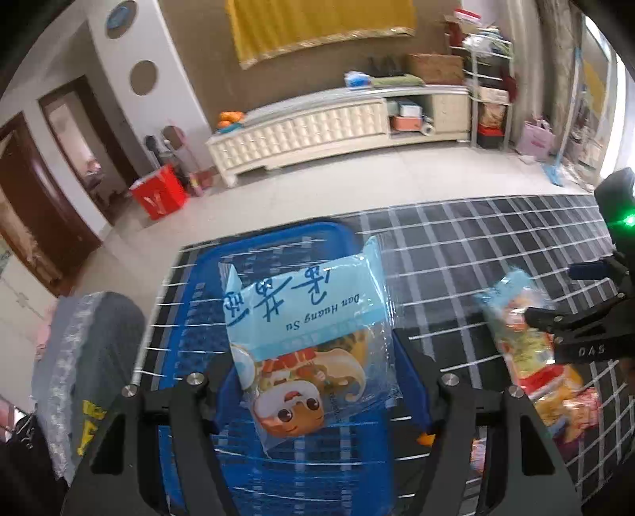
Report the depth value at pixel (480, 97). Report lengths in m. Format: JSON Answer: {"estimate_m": 0.991}
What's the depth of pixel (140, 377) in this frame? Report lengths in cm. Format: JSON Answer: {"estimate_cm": 30.3}
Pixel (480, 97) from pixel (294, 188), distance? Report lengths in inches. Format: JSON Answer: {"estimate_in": 53.0}
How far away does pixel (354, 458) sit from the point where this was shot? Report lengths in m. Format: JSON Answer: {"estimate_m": 0.194}
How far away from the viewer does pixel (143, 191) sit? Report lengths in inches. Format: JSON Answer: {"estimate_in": 55.7}
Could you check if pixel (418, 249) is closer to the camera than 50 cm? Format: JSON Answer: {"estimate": true}
